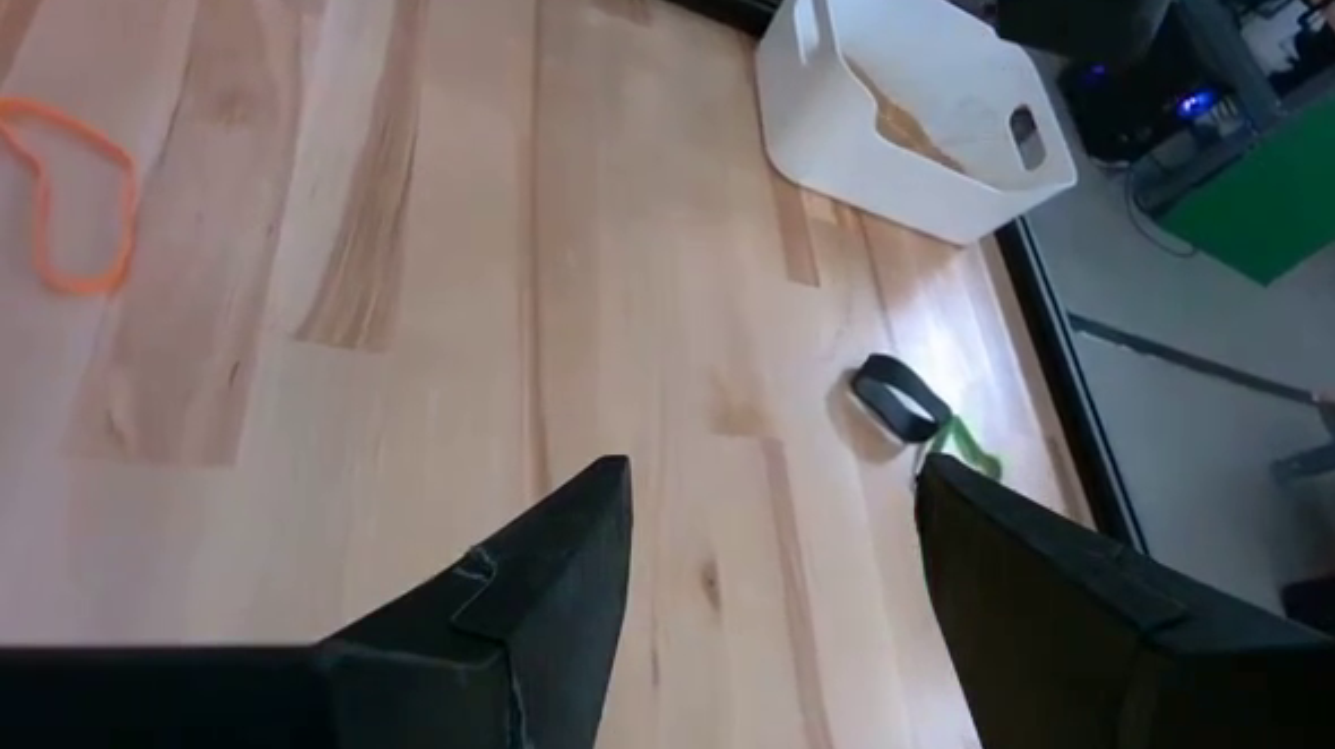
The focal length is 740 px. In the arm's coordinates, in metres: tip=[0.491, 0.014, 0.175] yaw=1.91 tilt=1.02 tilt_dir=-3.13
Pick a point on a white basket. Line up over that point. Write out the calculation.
White basket: at (856, 14)
Going straight down, the gripper lands at: (496, 690)
Error right in the picture ≈ 0.144 m
Error up in the picture ≈ 0.402 m
Picture right, in the arm's axes = (cos(yaw), sin(yaw)) = (cos(1.91), sin(1.91)) = (-0.333, 0.943)
Picture up, in the arm's axes = (-sin(yaw), cos(yaw)) = (-0.943, -0.333)
Move = error right × picture right + error up × picture up = 0.144 × (-0.333, 0.943) + 0.402 × (-0.943, -0.333) = (-0.427, 0.002) m
Target = tip + move = (0.491, 0.014) + (-0.427, 0.002) = (0.064, 0.016) m
Length of the move = √((-0.427)² + 0.002²) = 0.427 m
Lined up before moving (within 0.02 m)? 0.427 ≥ 0.02, so no
